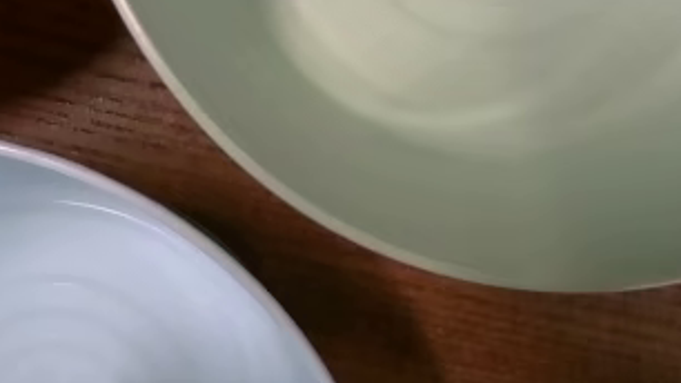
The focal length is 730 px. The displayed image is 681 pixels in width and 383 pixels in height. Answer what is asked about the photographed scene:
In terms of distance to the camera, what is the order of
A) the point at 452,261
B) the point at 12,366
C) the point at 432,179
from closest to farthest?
the point at 452,261
the point at 432,179
the point at 12,366

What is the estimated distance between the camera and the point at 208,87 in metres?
0.090

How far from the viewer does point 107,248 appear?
0.442ft

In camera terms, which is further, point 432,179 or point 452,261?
point 432,179

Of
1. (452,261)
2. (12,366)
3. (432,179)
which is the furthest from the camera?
(12,366)

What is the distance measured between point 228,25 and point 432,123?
4.0 centimetres

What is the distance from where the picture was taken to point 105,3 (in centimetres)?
12.9

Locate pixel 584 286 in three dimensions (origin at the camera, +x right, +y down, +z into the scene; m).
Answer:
(0.029, 0.011, 0.087)

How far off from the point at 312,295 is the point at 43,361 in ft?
0.183

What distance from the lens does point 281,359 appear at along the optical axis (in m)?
0.135

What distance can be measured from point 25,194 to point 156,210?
57 millimetres

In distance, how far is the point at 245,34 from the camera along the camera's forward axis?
0.404 feet

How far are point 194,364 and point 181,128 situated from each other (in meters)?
0.046

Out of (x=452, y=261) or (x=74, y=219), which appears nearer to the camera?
(x=452, y=261)

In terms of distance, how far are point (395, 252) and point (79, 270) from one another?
2.94 inches

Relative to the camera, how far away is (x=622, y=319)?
0.140m

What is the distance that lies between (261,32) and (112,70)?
28mm

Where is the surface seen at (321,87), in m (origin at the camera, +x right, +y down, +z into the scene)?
(-0.004, -0.018, 0.130)

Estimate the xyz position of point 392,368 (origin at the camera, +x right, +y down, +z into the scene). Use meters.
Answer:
(0.010, 0.035, 0.141)

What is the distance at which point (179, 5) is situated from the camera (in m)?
0.099

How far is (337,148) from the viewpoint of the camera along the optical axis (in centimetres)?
11.3

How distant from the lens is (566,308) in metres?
0.139
